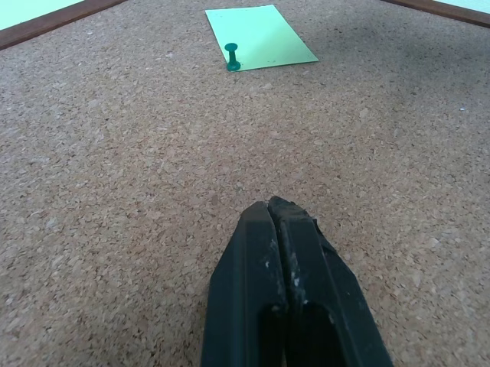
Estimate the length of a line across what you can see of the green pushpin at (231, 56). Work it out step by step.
Physical size ≈ 1.4 cm
Edges: (230, 43), (233, 70)
Size in the image = √((233 − 230)² + (70 − 43)²) = 27 px
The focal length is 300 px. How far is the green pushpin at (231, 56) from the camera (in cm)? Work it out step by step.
Depth = focal length × physical size ÷ size in the image = 300 × 1.4 ÷ 27 = 15.6 cm
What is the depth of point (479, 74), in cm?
16.8
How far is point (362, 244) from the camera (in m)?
0.100
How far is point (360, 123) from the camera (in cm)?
13.9
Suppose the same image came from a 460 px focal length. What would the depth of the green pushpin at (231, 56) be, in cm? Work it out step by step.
Depth = focal length × physical size ÷ size in the image = 460 × 1.4 ÷ 27 = 23.9 cm
